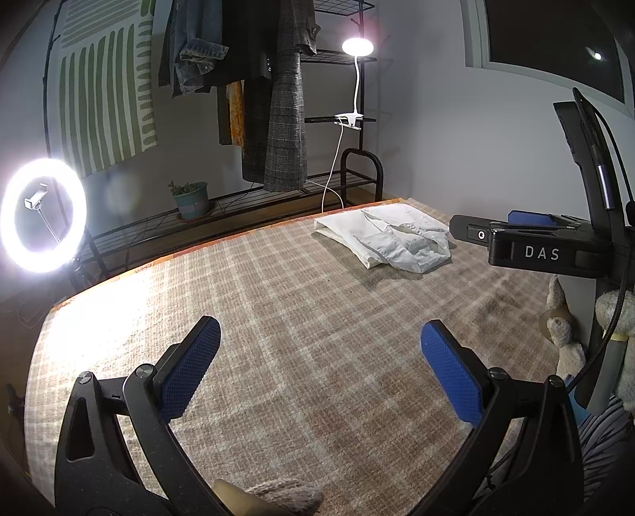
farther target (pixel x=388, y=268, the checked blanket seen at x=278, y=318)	pixel x=388, y=268
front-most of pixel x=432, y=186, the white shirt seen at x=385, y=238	white shirt seen at x=385, y=238
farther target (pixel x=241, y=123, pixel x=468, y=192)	pixel x=468, y=192
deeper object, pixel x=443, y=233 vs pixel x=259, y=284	pixel x=443, y=233
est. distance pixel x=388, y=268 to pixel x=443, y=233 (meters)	0.196
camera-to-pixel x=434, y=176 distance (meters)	1.149
